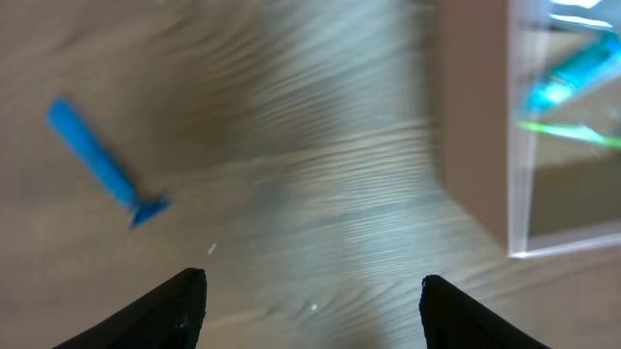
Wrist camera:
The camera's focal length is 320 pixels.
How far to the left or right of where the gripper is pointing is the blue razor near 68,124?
Left by 19.5 cm.
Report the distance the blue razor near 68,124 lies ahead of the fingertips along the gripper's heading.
17.1 cm.
